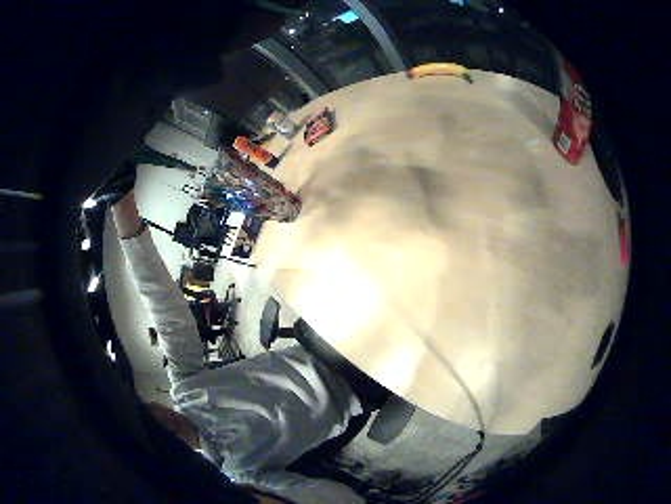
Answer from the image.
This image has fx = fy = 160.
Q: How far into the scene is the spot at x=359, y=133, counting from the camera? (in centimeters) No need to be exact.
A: 32 centimeters
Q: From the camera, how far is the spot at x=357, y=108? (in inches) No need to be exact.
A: 14 inches
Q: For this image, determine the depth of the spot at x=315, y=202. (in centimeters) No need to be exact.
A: 34 centimeters
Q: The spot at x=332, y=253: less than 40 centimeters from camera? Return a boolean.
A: true
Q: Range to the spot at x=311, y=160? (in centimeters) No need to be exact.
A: 40 centimeters
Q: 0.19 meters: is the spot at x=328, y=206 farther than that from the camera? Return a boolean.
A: true
